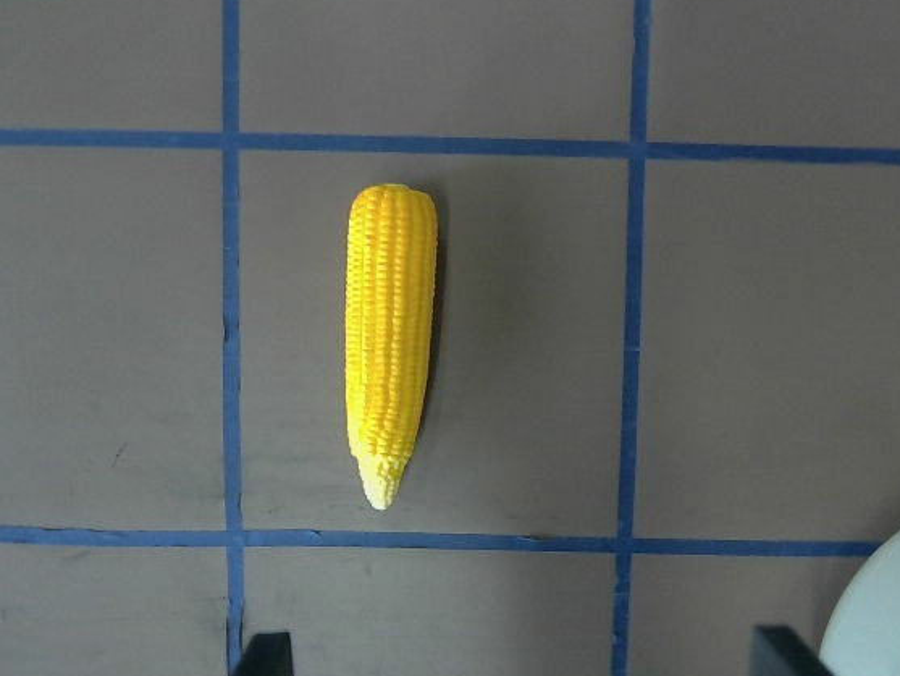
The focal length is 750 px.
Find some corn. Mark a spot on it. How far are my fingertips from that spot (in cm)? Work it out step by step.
Where the fingertips would meet: at (514, 647), depth ≈ 16.0 cm
Corn: at (393, 222), depth ≈ 40.2 cm
Ahead = object depth - fingertip depth = 40.2 - 16.0 = 24.2 cm
Right of the fingertips ≈ -4.7 cm
Down from the fingertips ≈ -14.1 cm
Total distance = √(ahead² + right² + down²) = √(24.2² + (-4.7)² + (-14.1)²) = 28.4 cm
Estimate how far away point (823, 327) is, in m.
0.450
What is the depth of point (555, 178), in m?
0.443
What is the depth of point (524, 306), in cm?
45.1
